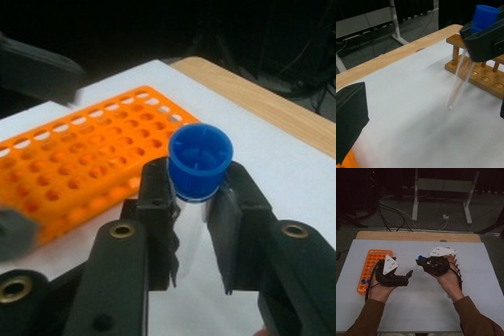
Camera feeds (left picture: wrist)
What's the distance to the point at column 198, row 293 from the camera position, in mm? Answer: Approximately 258 millimeters.
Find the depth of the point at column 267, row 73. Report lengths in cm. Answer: Looks like 152.8 centimeters.
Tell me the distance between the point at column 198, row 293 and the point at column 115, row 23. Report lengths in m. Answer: Somewhere around 1.181 meters.
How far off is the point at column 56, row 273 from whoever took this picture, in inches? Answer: Around 10.6 inches.
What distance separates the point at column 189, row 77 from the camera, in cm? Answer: The point at column 189, row 77 sits about 55.4 centimeters away.
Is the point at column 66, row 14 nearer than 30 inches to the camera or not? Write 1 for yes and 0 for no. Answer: 0
